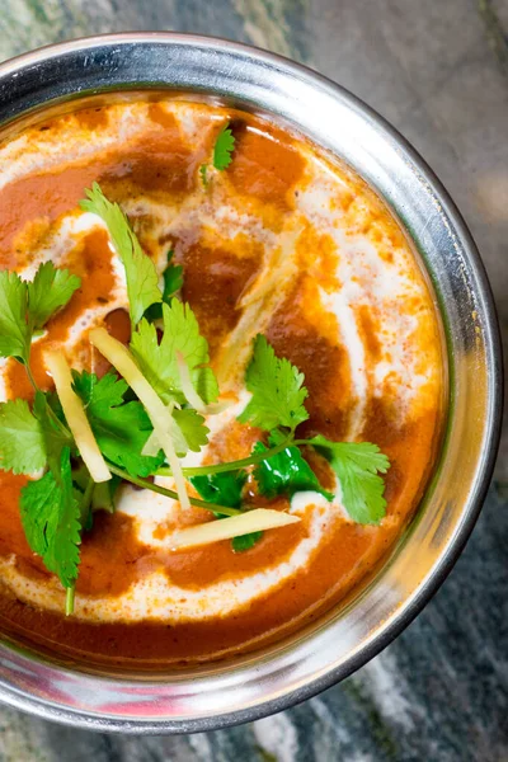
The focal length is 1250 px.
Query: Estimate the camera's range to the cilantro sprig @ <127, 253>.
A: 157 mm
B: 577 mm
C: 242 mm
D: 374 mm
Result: C: 242 mm
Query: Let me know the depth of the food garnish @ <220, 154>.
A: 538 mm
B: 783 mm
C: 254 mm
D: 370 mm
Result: C: 254 mm
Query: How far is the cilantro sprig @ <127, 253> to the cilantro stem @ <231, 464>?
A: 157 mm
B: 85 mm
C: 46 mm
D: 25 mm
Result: C: 46 mm
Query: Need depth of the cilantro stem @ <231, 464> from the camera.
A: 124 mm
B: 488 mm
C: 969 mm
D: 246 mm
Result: D: 246 mm
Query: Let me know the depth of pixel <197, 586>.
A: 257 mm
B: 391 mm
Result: A: 257 mm
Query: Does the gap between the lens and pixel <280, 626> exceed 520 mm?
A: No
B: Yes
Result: A: No
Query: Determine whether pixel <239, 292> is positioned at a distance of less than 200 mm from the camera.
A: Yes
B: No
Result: B: No
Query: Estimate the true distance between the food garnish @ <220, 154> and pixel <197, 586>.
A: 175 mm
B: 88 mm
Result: B: 88 mm
